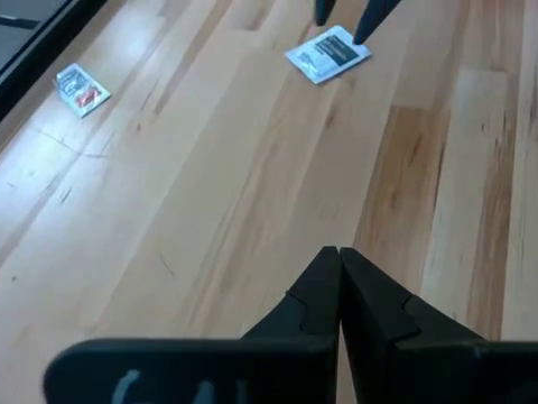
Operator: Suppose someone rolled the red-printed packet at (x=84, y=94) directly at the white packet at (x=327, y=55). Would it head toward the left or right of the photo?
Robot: right
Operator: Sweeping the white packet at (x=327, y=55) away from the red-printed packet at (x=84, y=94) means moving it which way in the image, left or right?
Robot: right
